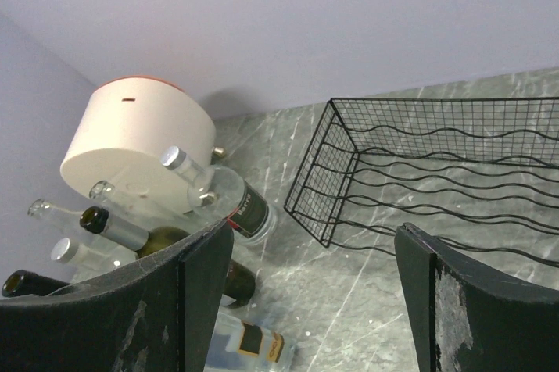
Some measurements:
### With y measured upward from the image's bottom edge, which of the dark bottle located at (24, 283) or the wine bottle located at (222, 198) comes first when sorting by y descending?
the wine bottle

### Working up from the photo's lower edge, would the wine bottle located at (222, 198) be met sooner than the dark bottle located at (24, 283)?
no

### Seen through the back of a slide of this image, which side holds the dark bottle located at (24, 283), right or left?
right

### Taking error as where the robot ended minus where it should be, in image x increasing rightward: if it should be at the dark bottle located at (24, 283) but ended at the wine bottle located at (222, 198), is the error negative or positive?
positive

